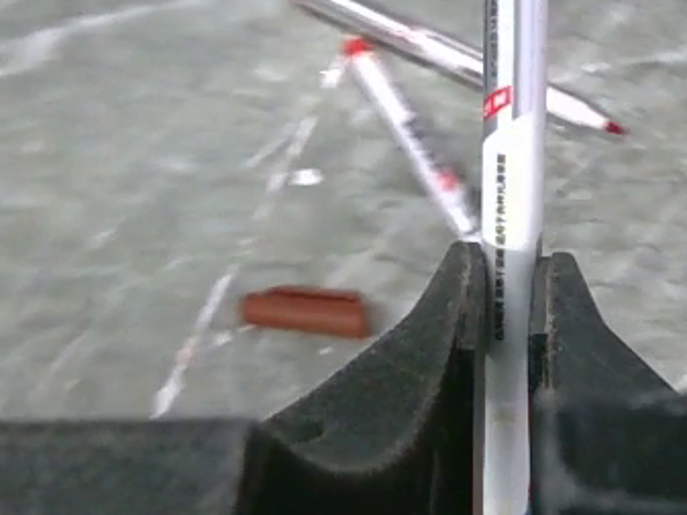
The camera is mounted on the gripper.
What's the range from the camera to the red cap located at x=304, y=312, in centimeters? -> around 29.7 cm
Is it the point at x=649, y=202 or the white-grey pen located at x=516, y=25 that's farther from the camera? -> the point at x=649, y=202
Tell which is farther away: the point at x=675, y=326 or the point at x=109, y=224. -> the point at x=109, y=224
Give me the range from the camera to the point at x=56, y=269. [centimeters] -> around 33.8 cm
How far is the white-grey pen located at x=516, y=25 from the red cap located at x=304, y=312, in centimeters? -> around 17.4 cm
